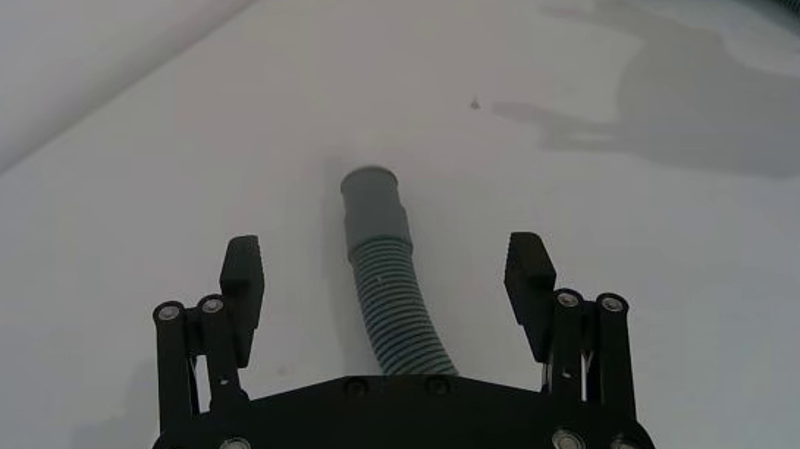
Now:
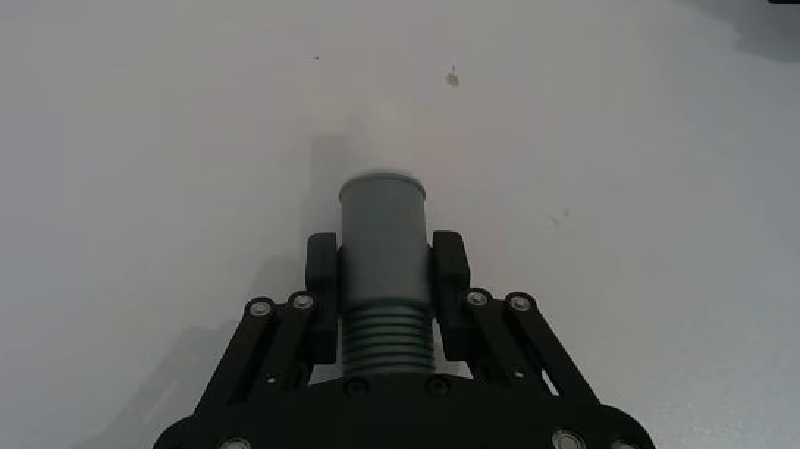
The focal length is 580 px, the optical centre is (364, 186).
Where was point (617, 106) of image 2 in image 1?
[596, 111]
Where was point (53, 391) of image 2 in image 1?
hidden
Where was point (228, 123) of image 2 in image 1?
[318, 152]
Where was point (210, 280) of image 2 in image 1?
[314, 248]
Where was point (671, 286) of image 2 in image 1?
[637, 227]
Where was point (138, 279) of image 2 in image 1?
[268, 251]
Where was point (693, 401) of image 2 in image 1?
[653, 298]
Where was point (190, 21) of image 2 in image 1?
[287, 90]
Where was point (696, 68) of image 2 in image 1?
[659, 77]
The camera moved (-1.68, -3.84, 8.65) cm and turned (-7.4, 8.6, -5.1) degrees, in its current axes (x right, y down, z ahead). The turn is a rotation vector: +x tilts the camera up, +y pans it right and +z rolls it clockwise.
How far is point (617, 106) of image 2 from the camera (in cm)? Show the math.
In image 1: (596, 111)
Lens distortion: small
With the camera's turn undone = (596, 111) rotated by (7.4, -8.6, 5.1) degrees = (513, 55)
Parallax in x = 513 − 617 = -104 px
Pixels from centre = 513 − 364 = 149 px
Depth = (focal length × move right − pixels from centre × move ahead) ÷ parallax = (580 × (-1.68) − 149 × 8.65) ÷ (-104) = (-974.4 − 1288.85) ÷ (-104) = -2263.25 ÷ (-104) = 21.8 cm
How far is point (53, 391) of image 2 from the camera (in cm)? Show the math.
In image 1: hidden, so can't triangulate
Depth ≈ 15.8 cm
